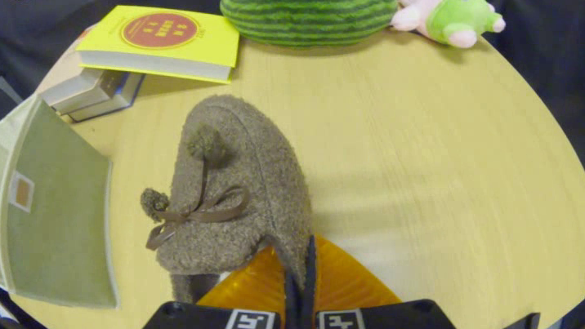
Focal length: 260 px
1. What's the z-distance of the pale wooden table at <438, 162> from the camera?
[A] 6.7 inches
[B] 17.7 inches
[C] 10.9 inches
[D] 4.1 inches
[C]
2. Please tell me the depth of the yellow book at <164, 43> as seen from the camera.
[A] 7.0 inches
[B] 49.9 inches
[C] 13.4 inches
[D] 25.9 inches
[C]
3. What's the z-distance of the brown fuzzy shoe at <238, 186> from the camera?
[A] 10.5 inches
[B] 4.9 inches
[C] 22.7 inches
[D] 2.2 inches
[B]
4. Does the camera see the spot at <483, 234> from a shorter distance than the spot at <158, 60>?
[A] No
[B] Yes
[B]
5. Length of the straight line joining the yellow book at <164, 43> and the pale wooden table at <438, 162>?
[A] 17.3 inches
[B] 76.0 inches
[C] 36.3 inches
[A]
6. Estimate the distance that separates the brown fuzzy shoe at <238, 186> and the watermelon plush at <307, 11>.
[A] 13.0 inches
[B] 28.4 inches
[A]
